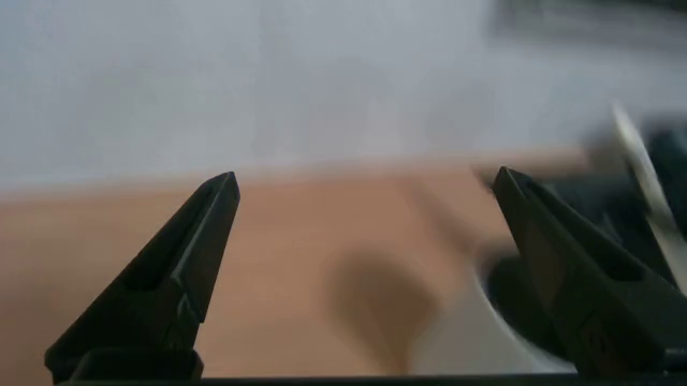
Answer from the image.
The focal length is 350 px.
1. What's the distance from my viewpoint to the spot at pixel (x=33, y=153), in cm? Leave out the unit.
53.7
2. does the spot at pixel (x=417, y=164) sit closer to the lens than the spot at pixel (x=525, y=302) does
Nope
3. Work out how far the spot at pixel (x=539, y=48) is from the camera's viewpoint. (in cm) Leave out the unit.
81.3
4. Find out if the spot at pixel (x=361, y=39) is farther than 40 cm from the camera
Yep
5. How far is the spot at pixel (x=449, y=352) from me, looking through this camera, in cm? Leave out the unit.
36.2
6. Please tell me the depth of the spot at pixel (x=611, y=30) as seen from the camera. (in cm) Leave out the unit.
72.8
